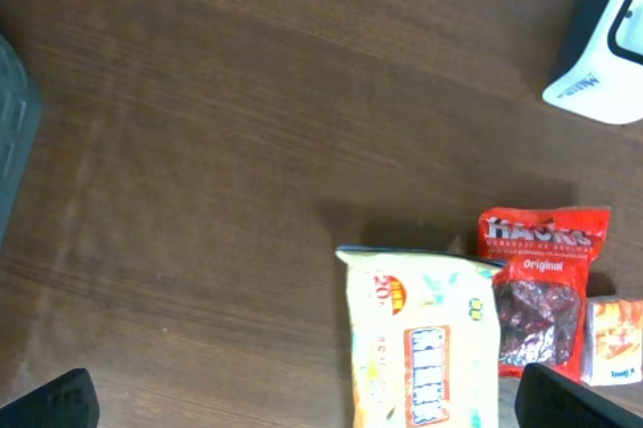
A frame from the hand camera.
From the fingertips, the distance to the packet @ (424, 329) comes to 0.270 meters.
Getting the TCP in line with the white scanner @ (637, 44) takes 0.250 meters to the right and 0.063 meters up.
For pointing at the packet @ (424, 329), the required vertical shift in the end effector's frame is down.
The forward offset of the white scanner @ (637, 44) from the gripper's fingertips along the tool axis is 0.287 meters.
